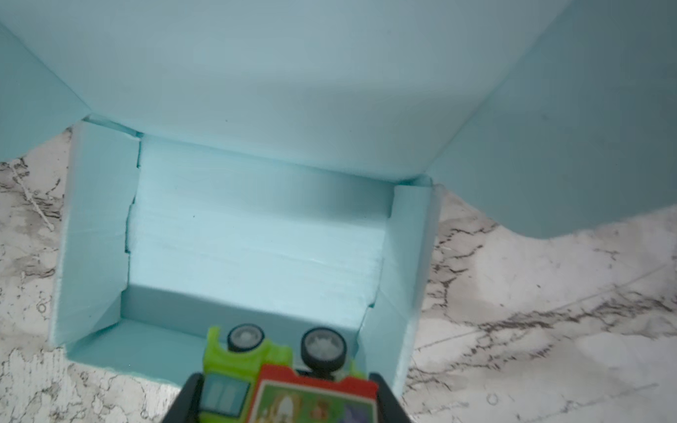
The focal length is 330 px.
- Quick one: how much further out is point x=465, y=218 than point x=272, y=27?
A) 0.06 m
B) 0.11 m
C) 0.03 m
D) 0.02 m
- B
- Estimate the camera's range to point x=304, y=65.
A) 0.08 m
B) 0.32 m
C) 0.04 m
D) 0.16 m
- A
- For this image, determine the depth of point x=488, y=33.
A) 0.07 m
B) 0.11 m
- A
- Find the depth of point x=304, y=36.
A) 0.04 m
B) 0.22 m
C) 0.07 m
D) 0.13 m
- C
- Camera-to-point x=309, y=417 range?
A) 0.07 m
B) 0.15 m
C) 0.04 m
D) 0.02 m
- A
